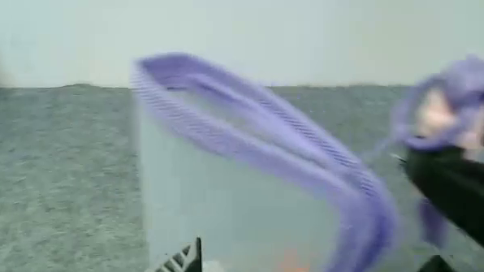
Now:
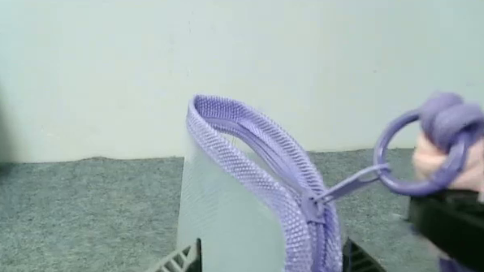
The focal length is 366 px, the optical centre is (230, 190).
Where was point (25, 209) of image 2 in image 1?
[5, 140]
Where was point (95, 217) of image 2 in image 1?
[78, 150]
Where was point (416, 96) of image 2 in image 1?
[419, 31]
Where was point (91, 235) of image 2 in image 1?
[75, 168]
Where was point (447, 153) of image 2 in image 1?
moved
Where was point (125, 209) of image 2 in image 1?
[109, 143]
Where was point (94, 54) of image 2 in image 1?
out of view
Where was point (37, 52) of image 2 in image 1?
out of view
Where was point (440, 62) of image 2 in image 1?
out of view
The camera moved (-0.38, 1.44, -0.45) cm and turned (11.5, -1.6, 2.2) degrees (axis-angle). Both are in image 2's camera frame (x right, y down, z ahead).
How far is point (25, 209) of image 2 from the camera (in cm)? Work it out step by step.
Match in image 1: (5, 140)
Lens distortion: small
With the camera's turn undone = (5, 140) rotated by (-11.5, 1.6, -2.2) degrees = (20, 222)
Shift in y = 222 − 209 = 13 px
Pixels from centre = 222 − 190 = 32 px
Depth = (focal length × move down − pixels from centre × move ahead) / shift = (366 × 1.44 − 32 × (-0.45)) / 13 = (527.04 − (-14.4)) / 13 = 541.44 / 13 = 41.6 cm
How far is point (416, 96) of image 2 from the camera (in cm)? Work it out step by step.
Match in image 1: (419, 31)
Lens distortion: small
With the camera's turn undone = (419, 31) rotated by (-11.5, 1.6, -2.2) degrees = (415, 104)
Shift in y = 104 − 96 = 8 px, too small to triangulate
Depth ≈ 55.4 cm
